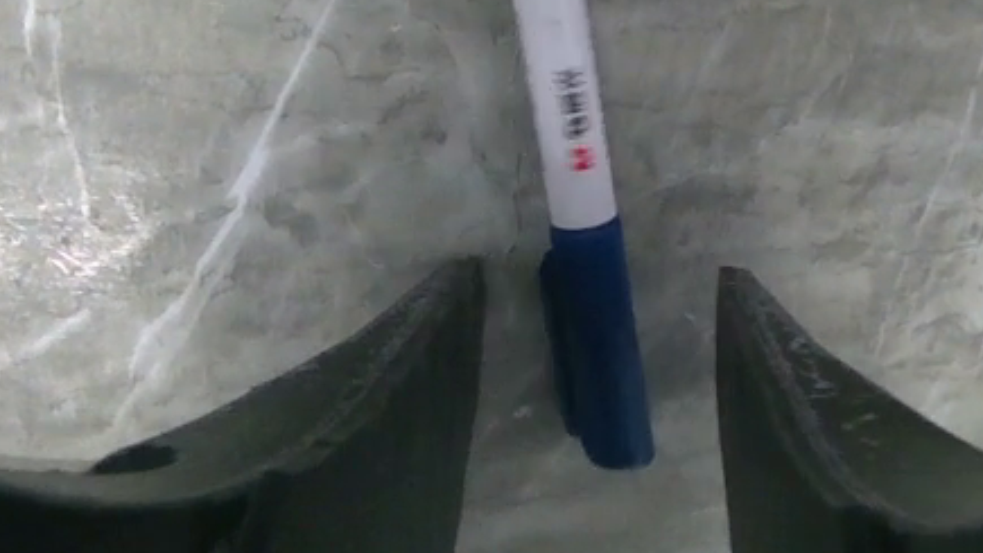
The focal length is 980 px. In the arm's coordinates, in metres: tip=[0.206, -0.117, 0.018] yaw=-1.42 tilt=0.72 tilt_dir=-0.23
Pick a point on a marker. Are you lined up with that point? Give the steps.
Marker: pixel (584, 265)
Spot straight below the gripper: (598, 281)
Error right in the image: about -0.003 m
Error up in the image: about 0.002 m
Image right, in the arm's axes = (cos(yaw), sin(yaw)) = (cos(-1.42), sin(-1.42)) = (0.150, -0.989)
Image up, in the arm's axes = (-sin(yaw), cos(yaw)) = (0.989, 0.150)
Move = error right * image right + error up * image up = -0.003 * (0.150, -0.989) + 0.002 * (0.989, 0.150) = (0.002, 0.003) m
Goal = tip + move = (0.206, -0.117) + (0.002, 0.003) = (0.208, -0.114) m
Length of the move = sqrt(0.002^2 + 0.003^2) = 0.004 m
Lined up (within 0.02 m)? 0.004 < 0.02, so yes
